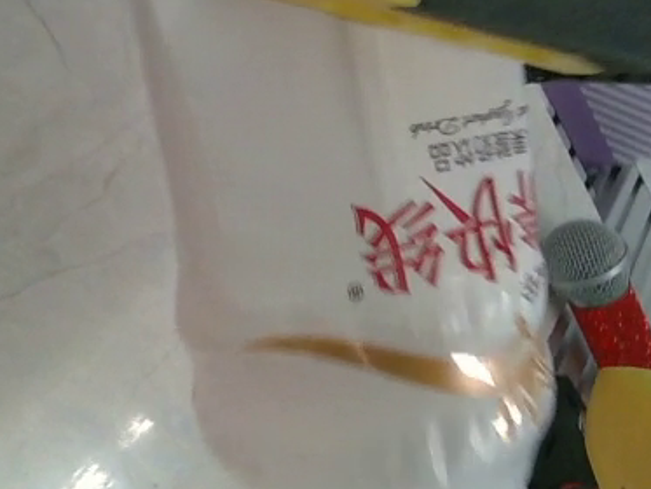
What's the distance from the claw tips to the red glittery stick at pixel 611,330, in mm? Answer: 401mm
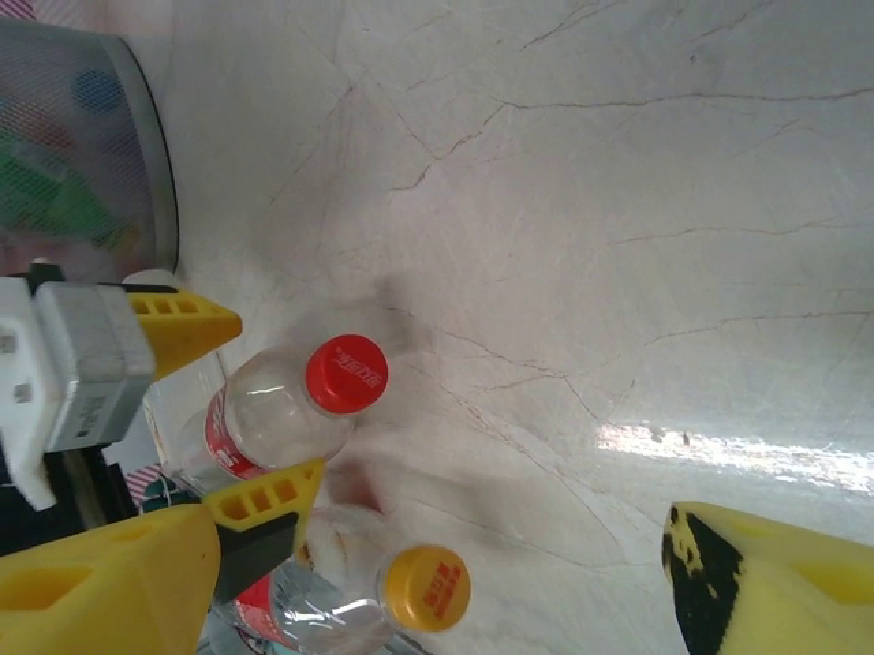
What's the distance from the claw tips to the pale-purple bin at pixel 130,150, in mm? Answer: 408mm
